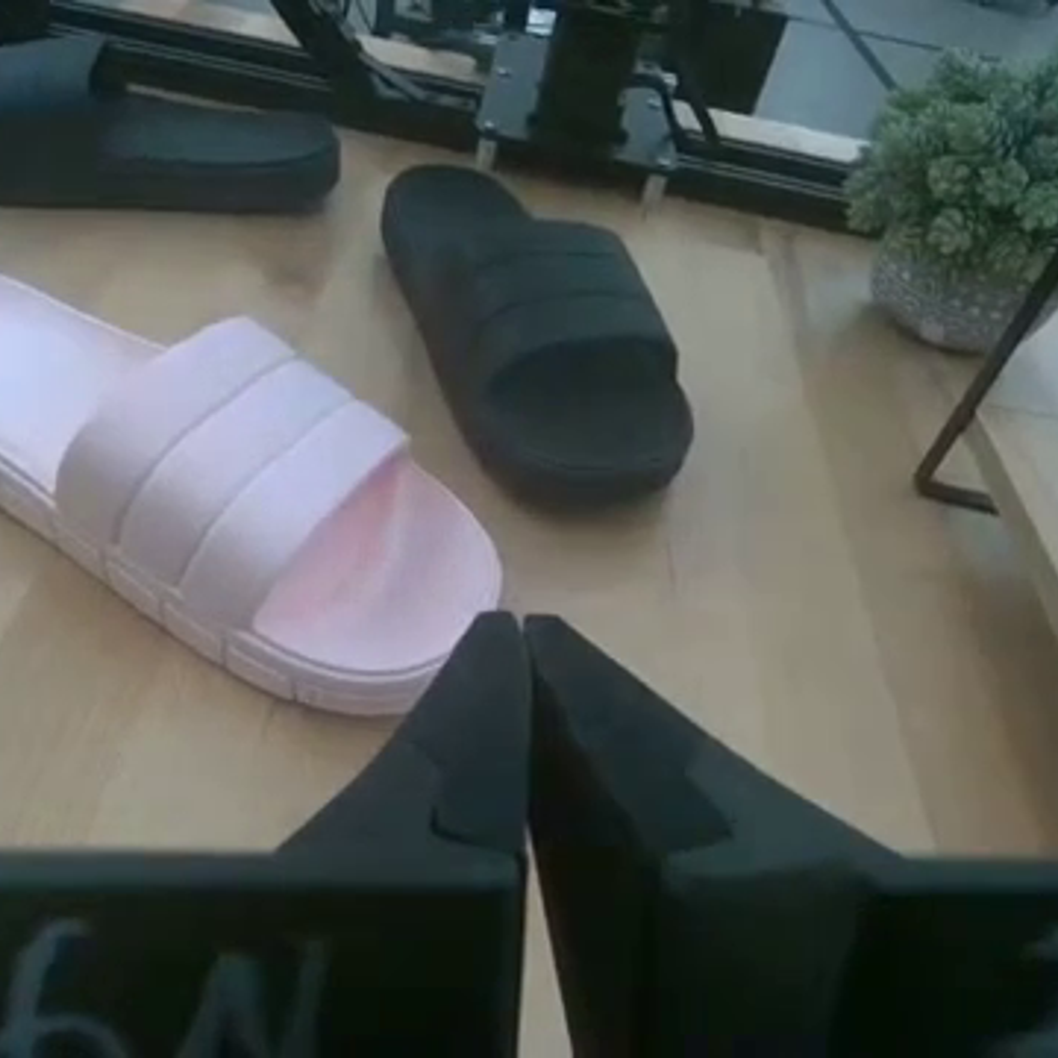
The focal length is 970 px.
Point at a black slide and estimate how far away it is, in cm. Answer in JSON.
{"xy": [539, 321], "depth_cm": 35.9}
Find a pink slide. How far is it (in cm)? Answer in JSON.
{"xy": [201, 468], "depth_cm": 26.6}
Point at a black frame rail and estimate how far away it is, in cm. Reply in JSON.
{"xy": [950, 495], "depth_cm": 40.4}
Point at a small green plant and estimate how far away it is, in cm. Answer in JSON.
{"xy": [997, 142], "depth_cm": 41.8}
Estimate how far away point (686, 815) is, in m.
0.06
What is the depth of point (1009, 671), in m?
0.34
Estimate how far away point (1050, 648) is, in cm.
34.9
